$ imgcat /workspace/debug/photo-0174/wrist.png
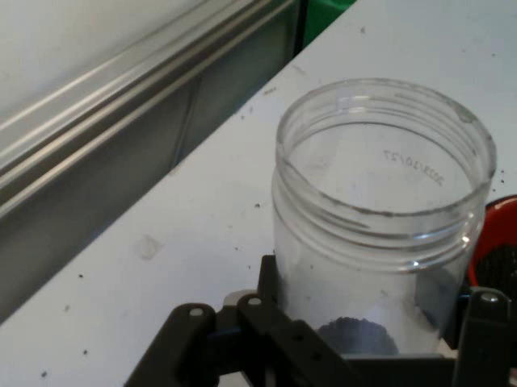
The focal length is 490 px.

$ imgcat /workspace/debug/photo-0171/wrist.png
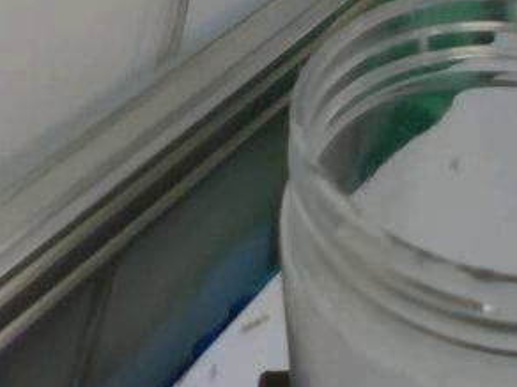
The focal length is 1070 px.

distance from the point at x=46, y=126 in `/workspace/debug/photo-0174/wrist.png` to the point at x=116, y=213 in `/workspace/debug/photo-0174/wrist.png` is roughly 32 cm
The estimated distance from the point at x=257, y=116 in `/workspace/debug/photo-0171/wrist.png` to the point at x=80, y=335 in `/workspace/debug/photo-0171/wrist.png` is 22 cm.
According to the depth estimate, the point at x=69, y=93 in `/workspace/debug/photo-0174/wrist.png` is 52 cm from the camera.
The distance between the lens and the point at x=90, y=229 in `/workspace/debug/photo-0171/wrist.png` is 62 cm.
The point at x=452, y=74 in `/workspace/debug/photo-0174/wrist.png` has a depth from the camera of 56 cm.
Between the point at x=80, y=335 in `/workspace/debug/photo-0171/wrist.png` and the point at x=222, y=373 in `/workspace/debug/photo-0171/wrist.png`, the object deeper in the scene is the point at x=80, y=335 in `/workspace/debug/photo-0171/wrist.png`.
